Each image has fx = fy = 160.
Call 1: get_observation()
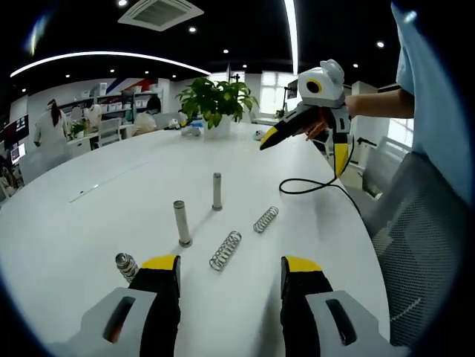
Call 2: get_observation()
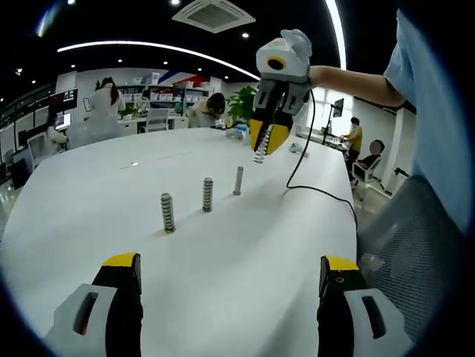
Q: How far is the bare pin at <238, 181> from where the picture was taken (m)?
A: approx. 0.312 m
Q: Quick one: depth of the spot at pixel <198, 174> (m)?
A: approx. 0.392 m
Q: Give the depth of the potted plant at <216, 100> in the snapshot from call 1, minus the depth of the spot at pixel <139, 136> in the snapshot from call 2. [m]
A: -0.169 m
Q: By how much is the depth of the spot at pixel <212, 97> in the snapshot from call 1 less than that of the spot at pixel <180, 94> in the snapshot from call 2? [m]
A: 3.057 m
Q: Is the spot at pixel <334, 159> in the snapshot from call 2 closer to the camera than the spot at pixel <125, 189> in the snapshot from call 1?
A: no
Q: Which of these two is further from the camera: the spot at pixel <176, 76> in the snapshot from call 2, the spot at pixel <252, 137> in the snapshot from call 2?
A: the spot at pixel <176, 76> in the snapshot from call 2
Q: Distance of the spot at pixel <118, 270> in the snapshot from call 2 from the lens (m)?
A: approx. 0.064 m
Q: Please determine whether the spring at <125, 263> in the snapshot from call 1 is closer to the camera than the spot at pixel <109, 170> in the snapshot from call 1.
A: yes
